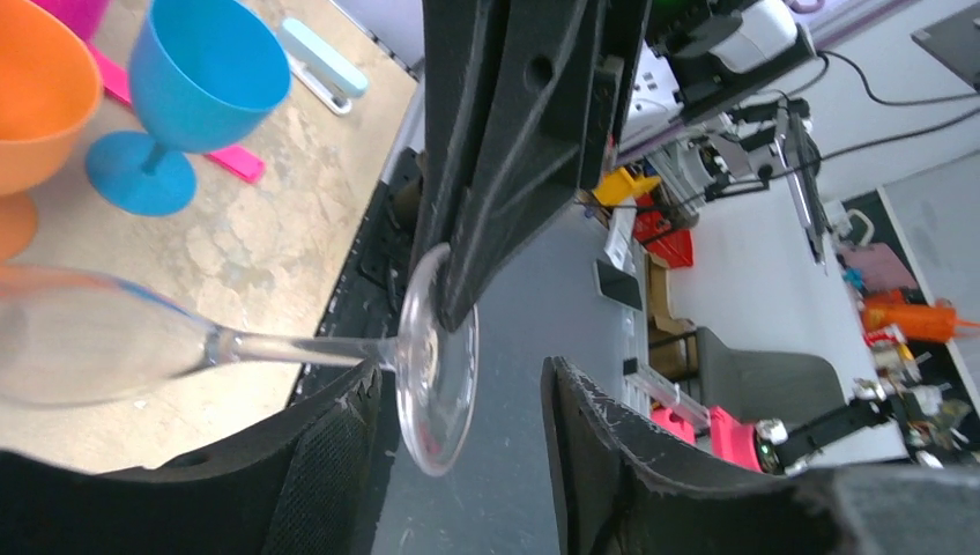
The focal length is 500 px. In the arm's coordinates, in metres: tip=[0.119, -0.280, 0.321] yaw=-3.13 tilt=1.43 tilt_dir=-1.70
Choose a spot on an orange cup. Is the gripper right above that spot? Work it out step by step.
Orange cup: at (49, 69)
Going straight down, the gripper lands at: (169, 484)
Gap right in the picture ≈ -0.142 m
Gap up in the picture ≈ 0.167 m
Picture right, in the arm's axes = (cos(yaw), sin(yaw)) = (cos(-3.13), sin(-3.13)) = (-1.000, -0.012)
Picture up, in the arm's axes = (-sin(yaw), cos(yaw)) = (0.012, -1.000)
Move = gap right × picture right + gap up × picture up = -0.142 × (-1.000, -0.012) + 0.167 × (0.012, -1.000) = (0.144, -0.165) m
Target = tip + move = (0.119, -0.280) + (0.144, -0.165) = (0.263, -0.445) m
Distance to move = √(0.144² + (-0.165)²) = 0.219 m
Lined up (within 0.02 m)? 0.219 ≥ 0.02, so no
